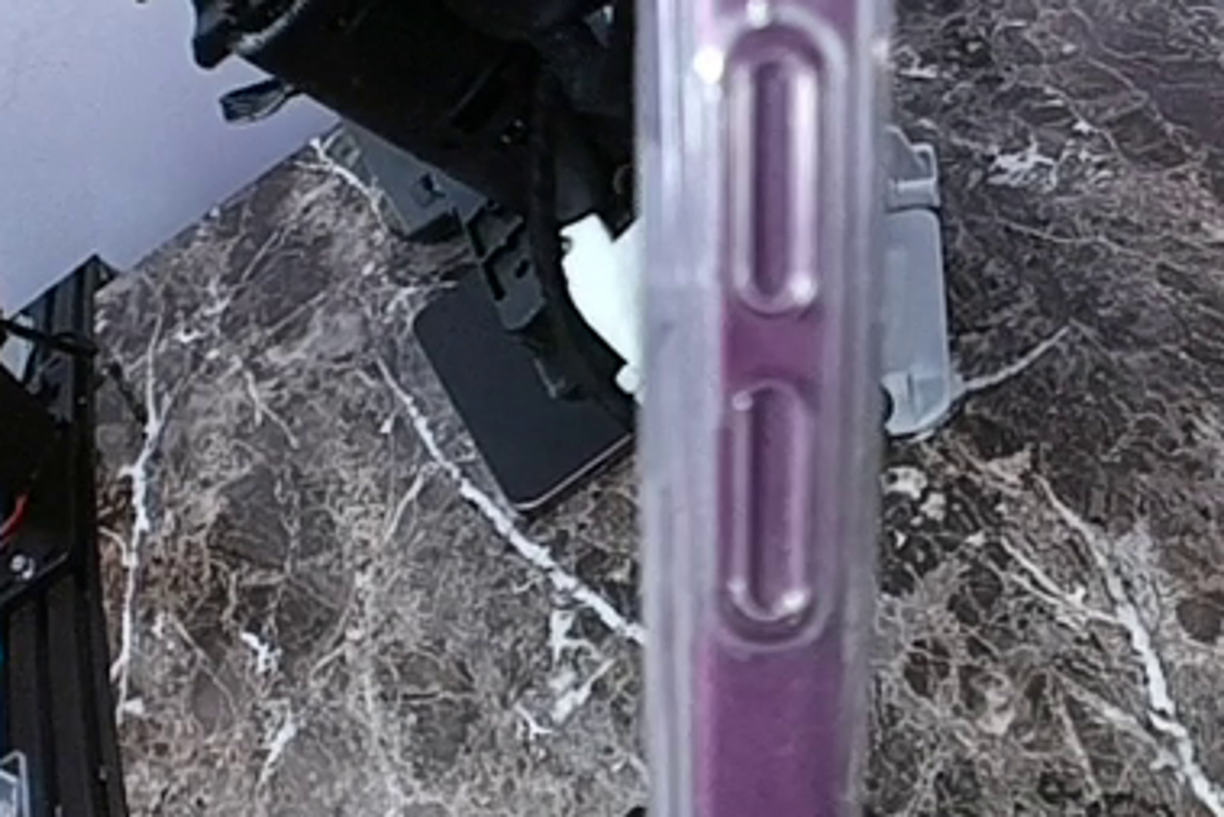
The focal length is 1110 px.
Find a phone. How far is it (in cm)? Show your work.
Pixel: (767, 318)
Edge pixels: (646, 282), (878, 286)
Size in pixels = √((878 - 646)² + (286 - 282)²) = 232 px
True size ≈ 1.0 cm
Depth = focal length · true size / size in pixels = 1110 · 1.0 / 232 = 4.8 cm
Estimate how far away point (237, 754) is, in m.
0.373
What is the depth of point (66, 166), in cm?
67.5
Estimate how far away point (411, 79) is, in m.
0.231
